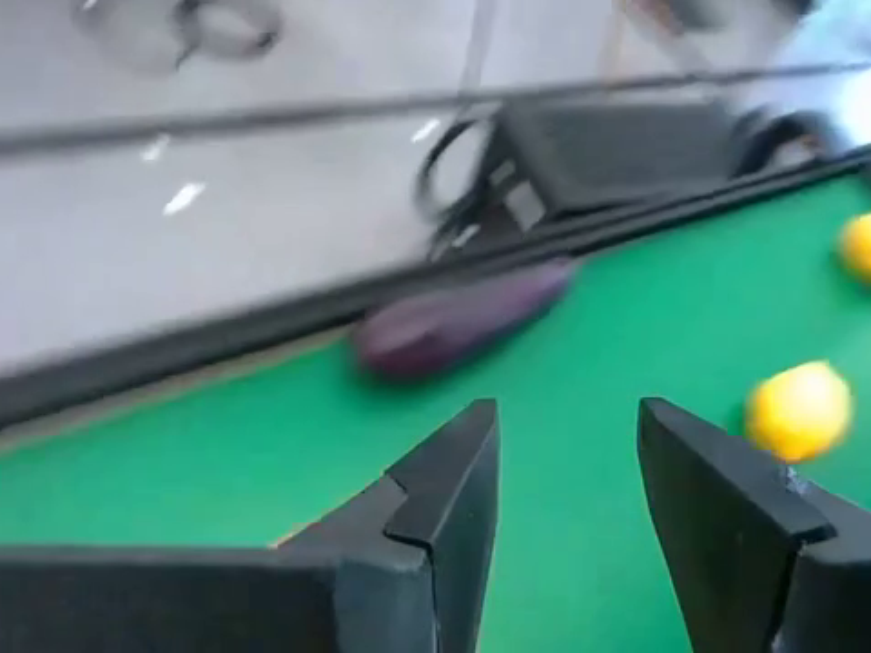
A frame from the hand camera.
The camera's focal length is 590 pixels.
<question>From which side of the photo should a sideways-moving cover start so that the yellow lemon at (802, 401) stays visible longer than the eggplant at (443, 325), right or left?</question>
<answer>left</answer>
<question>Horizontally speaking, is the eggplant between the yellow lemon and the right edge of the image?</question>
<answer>no</answer>
